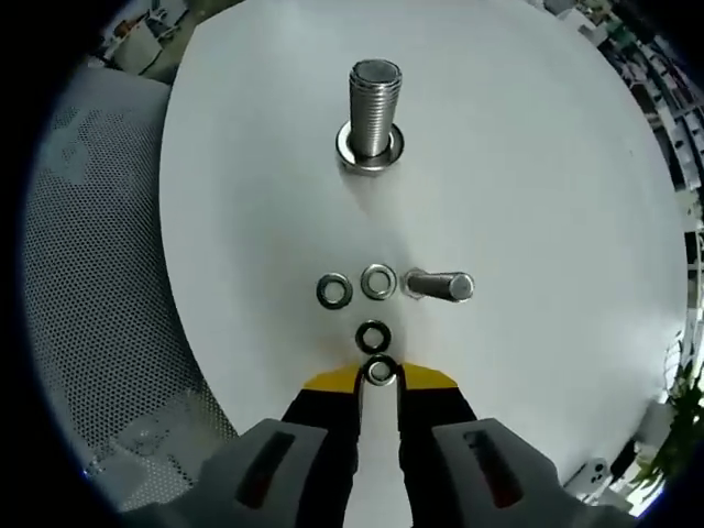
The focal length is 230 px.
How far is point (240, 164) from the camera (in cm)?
12.9
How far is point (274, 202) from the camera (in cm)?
12.9
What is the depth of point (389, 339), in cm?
12.7
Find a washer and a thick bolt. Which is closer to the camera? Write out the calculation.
Washer: at (331, 277), depth ≈ 12.7 cm
Thick bolt: at (375, 77), depth ≈ 6.4 cm
Depths: 6.4 < 12.7
Answer: thick bolt
